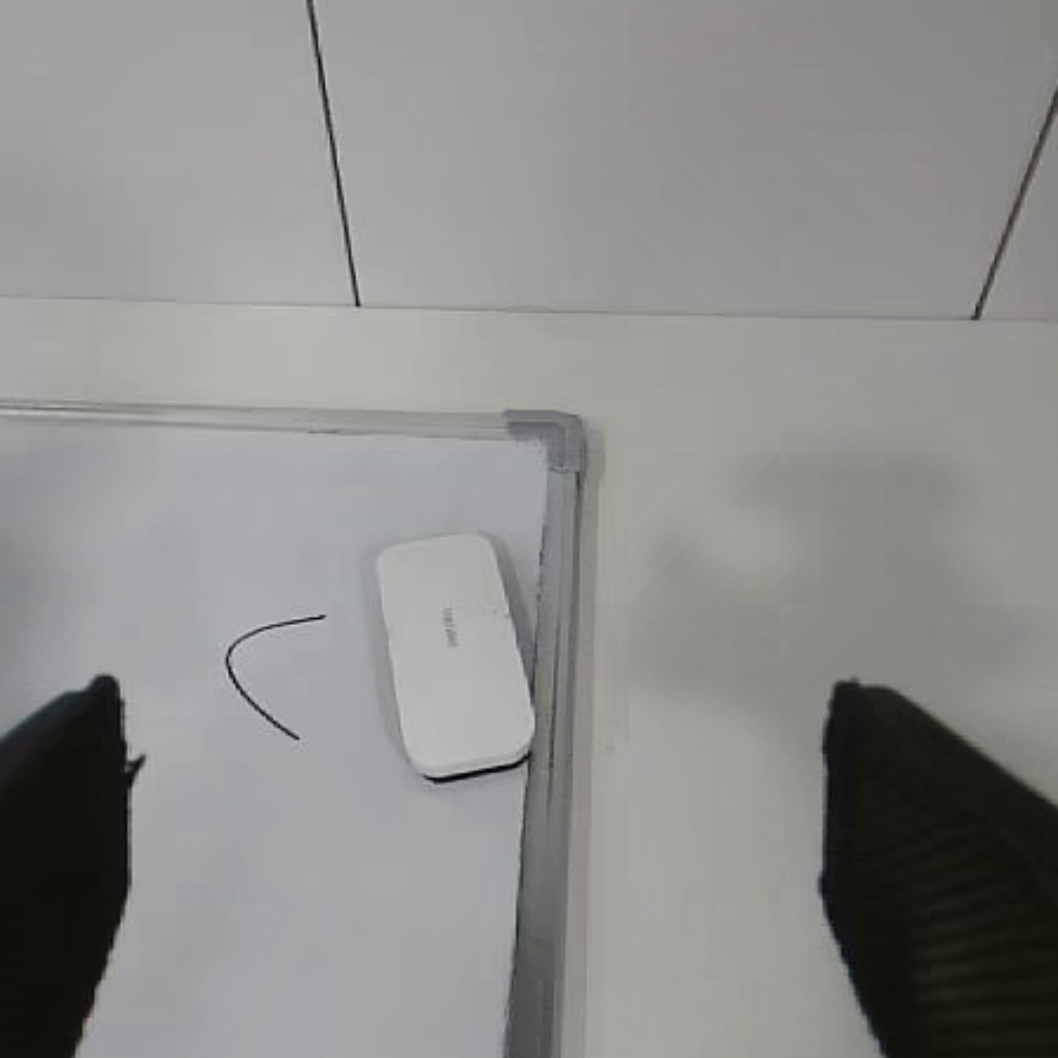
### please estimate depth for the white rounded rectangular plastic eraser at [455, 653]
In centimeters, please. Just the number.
57.0

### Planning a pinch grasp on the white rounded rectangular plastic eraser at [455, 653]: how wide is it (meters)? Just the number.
0.062

